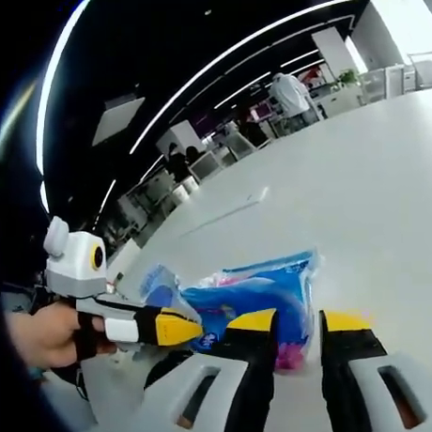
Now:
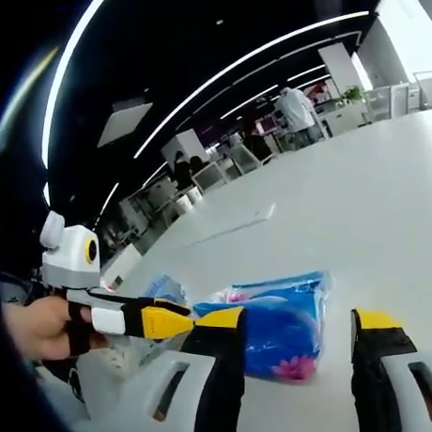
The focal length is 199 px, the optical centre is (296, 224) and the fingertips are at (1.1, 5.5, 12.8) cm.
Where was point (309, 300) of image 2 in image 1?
[295, 280]
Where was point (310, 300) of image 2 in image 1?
[296, 280]
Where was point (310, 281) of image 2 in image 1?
[299, 261]
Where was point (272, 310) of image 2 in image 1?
[260, 293]
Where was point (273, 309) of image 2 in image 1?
[261, 292]
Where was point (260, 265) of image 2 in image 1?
[251, 248]
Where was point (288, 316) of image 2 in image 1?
[276, 298]
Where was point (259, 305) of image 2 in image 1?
[247, 288]
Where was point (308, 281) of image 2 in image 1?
[298, 261]
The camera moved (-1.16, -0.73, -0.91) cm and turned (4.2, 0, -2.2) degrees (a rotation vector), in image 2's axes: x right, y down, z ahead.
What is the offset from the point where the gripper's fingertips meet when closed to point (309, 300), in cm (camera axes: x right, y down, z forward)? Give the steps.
Same point in image 1: (295, 280)
Lens distortion: small
Corrected for the turn = (295, 280) rotated by (-4.2, 0, 2.2) degrees = (292, 296)
Disparity in x = 292 - 309 = -17 px
Pixels from centre = 292 - 296 = -4 px
Depth = (focal length * move right - pixels from centre * move ahead) / disparity = (199 * (-1.16) - (-4) * (-0.91)) / (-17) = (-230.84 - 3.64) / (-17) = -234.48 / (-17) = 13.8 cm
Right of the camera ~ 1.0 cm
Down from the camera ~ 5.5 cm
From the fingertips = (right, down, depth) - fingertips = (1.0, 5.5, 13.8) - (1.1, 5.5, 12.8) = (-0.1, 0.0, 1.0) cm
Between the fingers? maybe
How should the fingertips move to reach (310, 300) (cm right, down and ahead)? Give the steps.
Same point in image 1: (296, 280)
Lens distortion: too large to triangulate
Depth ~ 13.4 cm
Right of the camera ~ 1.0 cm
Down from the camera ~ 5.4 cm
From the fingertips = (right, down, depth) - fingertips = (1.0, 5.4, 13.4) - (1.1, 5.5, 12.8) = (-0.1, -0.1, 0.6) cm
Between the fingers? maybe
